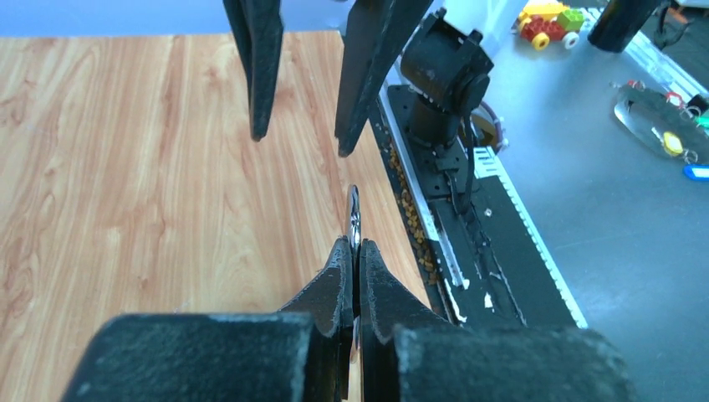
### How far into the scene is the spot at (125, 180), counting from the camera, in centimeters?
39.3 cm

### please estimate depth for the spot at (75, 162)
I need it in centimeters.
39.9 cm

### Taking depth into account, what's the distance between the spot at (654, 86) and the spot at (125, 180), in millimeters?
812 mm

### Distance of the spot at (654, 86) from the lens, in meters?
0.614 m

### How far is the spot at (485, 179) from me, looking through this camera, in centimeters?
44.5 cm

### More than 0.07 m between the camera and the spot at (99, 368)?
no

